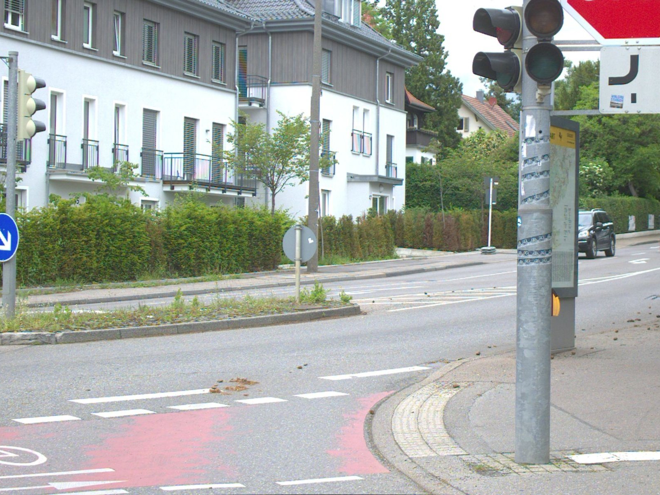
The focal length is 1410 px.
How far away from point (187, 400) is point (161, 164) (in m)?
36.7

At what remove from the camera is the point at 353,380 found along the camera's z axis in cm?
1366

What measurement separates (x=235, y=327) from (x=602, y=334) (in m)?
5.01

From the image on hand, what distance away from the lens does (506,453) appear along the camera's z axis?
30.5 ft

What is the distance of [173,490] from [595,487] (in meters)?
2.50

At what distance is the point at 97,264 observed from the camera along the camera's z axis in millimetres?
33173

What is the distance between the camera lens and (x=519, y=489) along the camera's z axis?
8302 mm

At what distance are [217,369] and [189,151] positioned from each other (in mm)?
35805

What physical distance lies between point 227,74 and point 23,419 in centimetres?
4279

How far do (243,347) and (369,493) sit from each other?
8808 millimetres

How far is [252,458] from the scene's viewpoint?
940 cm

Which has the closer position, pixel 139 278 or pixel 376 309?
pixel 376 309

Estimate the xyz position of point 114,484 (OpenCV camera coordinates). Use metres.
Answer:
(-1.27, 1.38, 8.30)

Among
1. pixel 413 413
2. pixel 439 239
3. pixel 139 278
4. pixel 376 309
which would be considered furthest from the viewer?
pixel 439 239

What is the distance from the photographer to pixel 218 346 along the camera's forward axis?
17.0m

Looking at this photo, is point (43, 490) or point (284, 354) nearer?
point (43, 490)

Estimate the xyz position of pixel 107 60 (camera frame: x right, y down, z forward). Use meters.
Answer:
(-7.07, -5.91, 44.86)

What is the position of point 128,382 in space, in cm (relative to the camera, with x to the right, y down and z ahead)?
(-189, 125, 1319)

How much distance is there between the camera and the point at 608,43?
883cm

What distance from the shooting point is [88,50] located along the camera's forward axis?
4399 centimetres

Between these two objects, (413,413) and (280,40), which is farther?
(280,40)

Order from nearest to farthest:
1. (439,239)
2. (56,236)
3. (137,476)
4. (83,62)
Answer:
(137,476)
(56,236)
(83,62)
(439,239)

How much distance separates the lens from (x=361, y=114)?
207 ft
